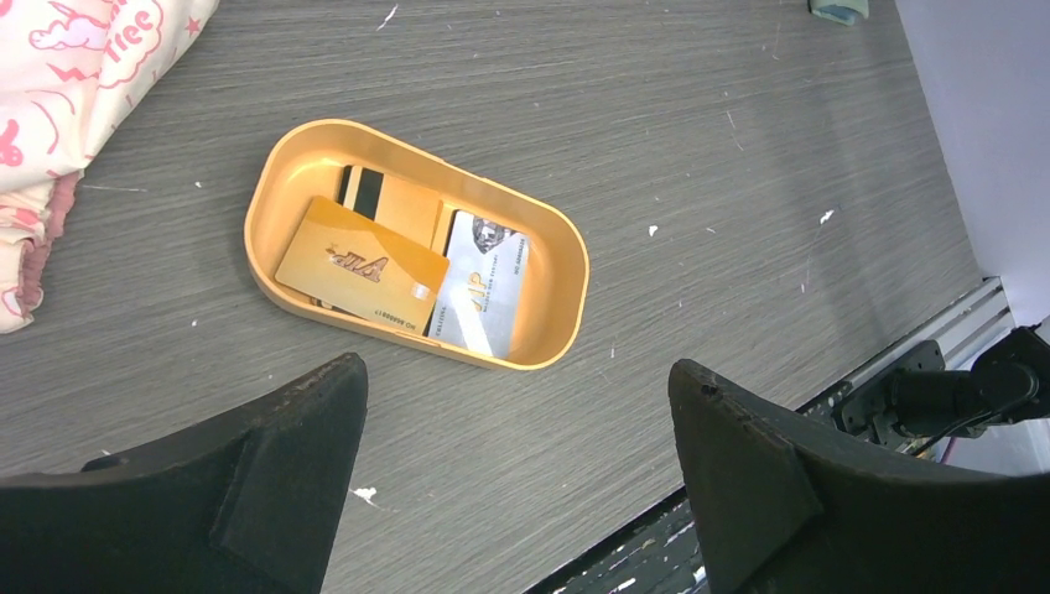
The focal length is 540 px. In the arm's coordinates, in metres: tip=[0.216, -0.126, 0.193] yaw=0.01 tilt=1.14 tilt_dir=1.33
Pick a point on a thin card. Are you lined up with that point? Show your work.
Thin card: pixel (487, 253)
Spot straight below the gripper: (373, 388)
Gap right in the image ≈ 0.064 m
Gap up in the image ≈ 0.085 m
Image right, in the arm's axes = (cos(yaw), sin(yaw)) = (cos(0.01), sin(0.01)) = (1.000, 0.010)
Image up, in the arm's axes = (-sin(yaw), cos(yaw)) = (-0.010, 1.000)
Move = gap right × image right + gap up × image up = 0.064 × (1.000, 0.010) + 0.085 × (-0.010, 1.000) = (0.063, 0.086) m
Target = tip + move = (0.216, -0.126) + (0.063, 0.086) = (0.279, -0.040) m
Length of the move = √(0.063² + 0.086²) = 0.107 m
Lined up (within 0.02 m)? 0.107 ≥ 0.02, so no
